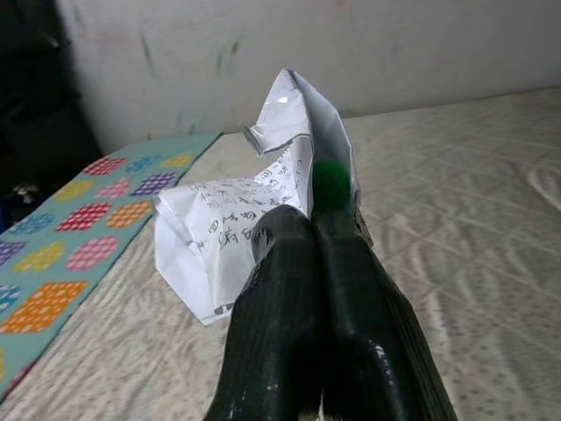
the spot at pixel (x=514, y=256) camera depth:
57.3 centimetres
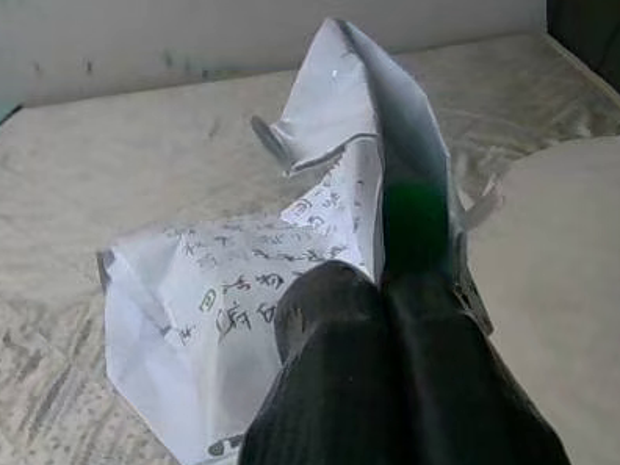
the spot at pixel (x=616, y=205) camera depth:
48.8 centimetres
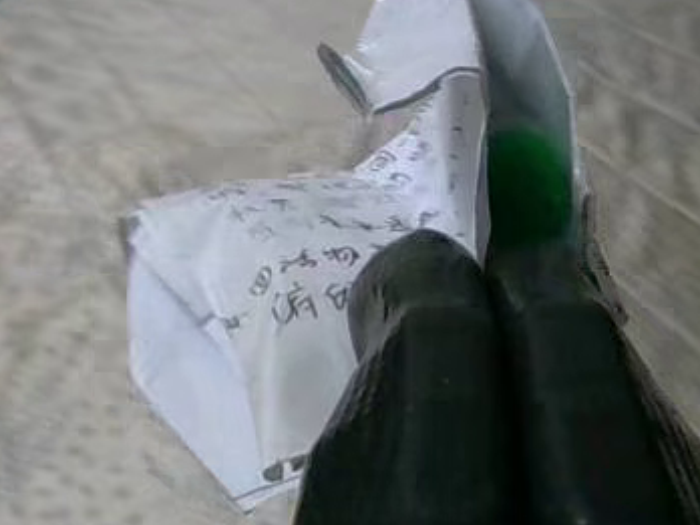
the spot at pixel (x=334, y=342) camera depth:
11.6 centimetres
